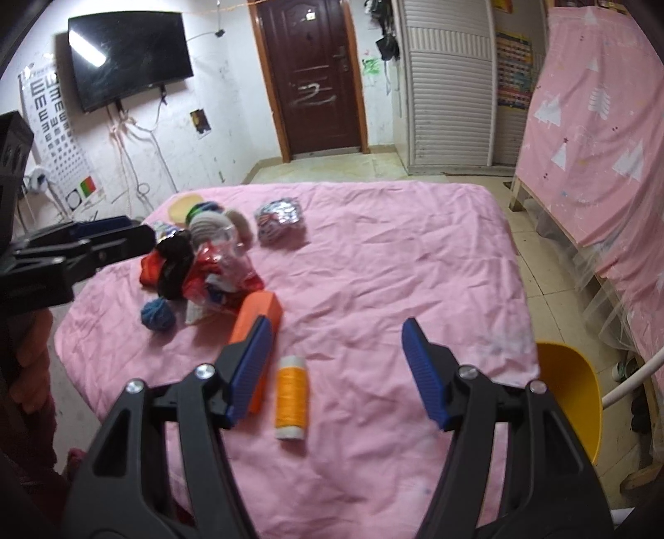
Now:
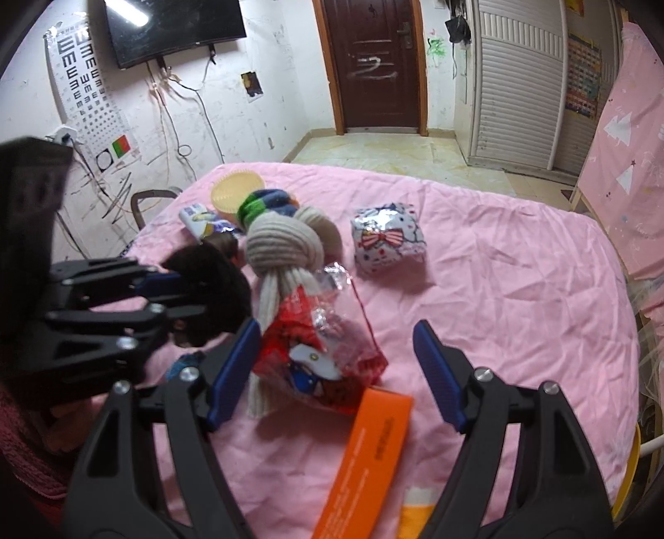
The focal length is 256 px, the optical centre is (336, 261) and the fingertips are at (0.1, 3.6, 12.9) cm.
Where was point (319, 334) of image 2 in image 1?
[220, 266]
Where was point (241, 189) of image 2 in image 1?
[187, 206]
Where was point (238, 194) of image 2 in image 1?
[185, 209]
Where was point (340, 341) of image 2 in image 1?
[233, 269]
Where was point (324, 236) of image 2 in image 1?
[237, 223]
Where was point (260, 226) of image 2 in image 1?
[195, 219]
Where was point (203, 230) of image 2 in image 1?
[160, 236]
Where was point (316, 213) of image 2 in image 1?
[230, 210]
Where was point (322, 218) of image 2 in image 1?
[235, 212]
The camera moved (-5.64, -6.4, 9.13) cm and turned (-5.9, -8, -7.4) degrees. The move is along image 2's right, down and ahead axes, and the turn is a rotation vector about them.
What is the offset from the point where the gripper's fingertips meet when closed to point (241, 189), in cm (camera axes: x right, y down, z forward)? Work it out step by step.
Match in image 1: (187, 206)
Lens distortion: too large to triangulate
Depth by eye ≈ 26.1 cm
Right of the camera ≈ -10.5 cm
Down from the camera ≈ -8.0 cm
From the fingertips = (right, down, depth) - fingertips = (-10.5, -8.0, 26.1) - (0.1, 3.6, 12.9) = (-10.6, -11.6, 13.2) cm
Between the fingers? no
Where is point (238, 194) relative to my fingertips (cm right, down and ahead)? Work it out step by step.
Match in image 1: (185, 209)
Lens distortion: too large to triangulate
Depth by eye ≈ 25.6 cm
Right of the camera ≈ -10.6 cm
Down from the camera ≈ -7.3 cm
From the fingertips = (right, down, depth) - fingertips = (-10.6, -7.3, 25.6) - (0.1, 3.6, 12.9) = (-10.7, -10.9, 12.7) cm
Between the fingers? no
